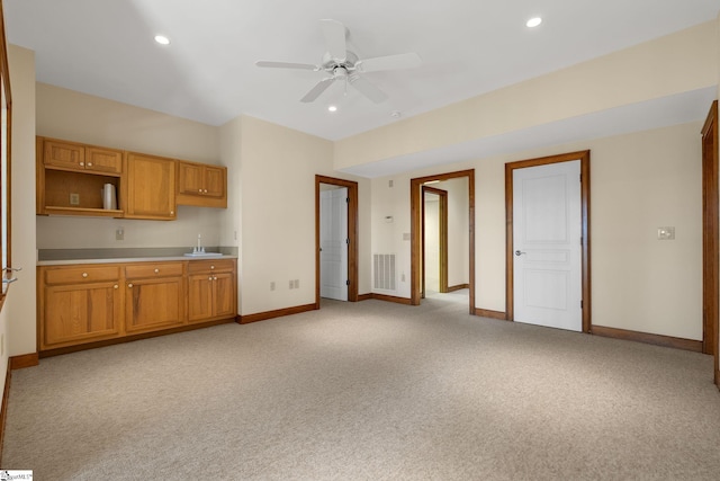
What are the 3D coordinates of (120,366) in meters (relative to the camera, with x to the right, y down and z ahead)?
(-2.12, 1.12, 3.03)

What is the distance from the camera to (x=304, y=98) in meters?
3.45

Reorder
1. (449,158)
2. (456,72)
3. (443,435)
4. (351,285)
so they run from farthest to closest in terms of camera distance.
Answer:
(351,285) → (449,158) → (456,72) → (443,435)

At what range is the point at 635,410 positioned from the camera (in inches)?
87.1

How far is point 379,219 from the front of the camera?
21.4ft

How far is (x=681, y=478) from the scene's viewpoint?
5.21 ft

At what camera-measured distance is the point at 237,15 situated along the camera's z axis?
2.65 metres

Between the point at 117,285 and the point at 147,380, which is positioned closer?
the point at 147,380

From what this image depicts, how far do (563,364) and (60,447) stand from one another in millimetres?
3645

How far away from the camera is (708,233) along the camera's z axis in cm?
332

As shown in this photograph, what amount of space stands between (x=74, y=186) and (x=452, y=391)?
450 centimetres

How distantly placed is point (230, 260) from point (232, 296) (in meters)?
0.49

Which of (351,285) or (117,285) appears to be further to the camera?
(351,285)

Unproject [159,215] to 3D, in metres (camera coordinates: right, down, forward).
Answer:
(-2.48, -0.31, 4.22)

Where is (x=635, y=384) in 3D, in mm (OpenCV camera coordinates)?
(2107, 1103, 2613)

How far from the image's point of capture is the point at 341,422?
208cm

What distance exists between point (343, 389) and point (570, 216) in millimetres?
3518

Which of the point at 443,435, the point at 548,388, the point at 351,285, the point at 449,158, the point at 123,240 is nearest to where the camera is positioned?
the point at 443,435

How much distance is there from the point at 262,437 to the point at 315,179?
4.22 meters

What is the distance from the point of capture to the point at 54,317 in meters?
3.23

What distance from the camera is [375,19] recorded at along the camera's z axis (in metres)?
2.68

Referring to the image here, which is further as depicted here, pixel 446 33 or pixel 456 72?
pixel 456 72

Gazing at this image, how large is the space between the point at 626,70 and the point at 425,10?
1.96 meters
